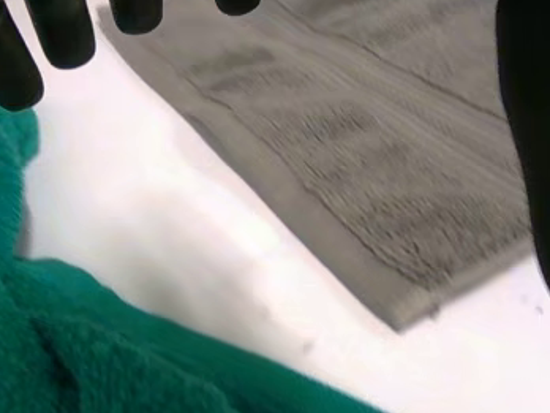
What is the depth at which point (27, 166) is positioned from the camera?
358 mm

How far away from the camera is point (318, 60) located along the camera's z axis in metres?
0.36

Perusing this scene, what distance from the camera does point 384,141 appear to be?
0.29 meters

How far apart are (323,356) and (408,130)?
12.9 centimetres

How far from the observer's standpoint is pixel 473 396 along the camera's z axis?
18.5 cm

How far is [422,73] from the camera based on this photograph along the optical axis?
0.33m

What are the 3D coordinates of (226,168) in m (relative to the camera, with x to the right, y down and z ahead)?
(-0.024, -0.018, 0.309)

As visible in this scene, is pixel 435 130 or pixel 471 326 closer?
pixel 471 326

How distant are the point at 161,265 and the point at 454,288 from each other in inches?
4.75

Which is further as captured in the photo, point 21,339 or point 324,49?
point 324,49

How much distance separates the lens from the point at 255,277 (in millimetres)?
245

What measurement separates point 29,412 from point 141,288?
0.276 feet

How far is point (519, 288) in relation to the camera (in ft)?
0.69

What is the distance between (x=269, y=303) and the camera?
0.23 m

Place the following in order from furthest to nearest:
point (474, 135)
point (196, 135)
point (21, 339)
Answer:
point (196, 135) > point (474, 135) > point (21, 339)

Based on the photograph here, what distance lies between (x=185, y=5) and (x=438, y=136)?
0.26 meters

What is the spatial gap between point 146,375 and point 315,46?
257 millimetres

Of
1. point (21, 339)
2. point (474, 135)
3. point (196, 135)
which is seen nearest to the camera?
point (21, 339)

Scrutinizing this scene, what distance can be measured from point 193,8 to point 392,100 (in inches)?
8.15

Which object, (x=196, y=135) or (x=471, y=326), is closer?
(x=471, y=326)

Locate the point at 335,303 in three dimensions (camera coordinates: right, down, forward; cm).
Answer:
(2.2, 3.5, 22.5)

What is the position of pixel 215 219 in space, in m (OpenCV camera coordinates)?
(-0.027, 0.006, 0.280)

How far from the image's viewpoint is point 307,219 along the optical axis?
264 millimetres
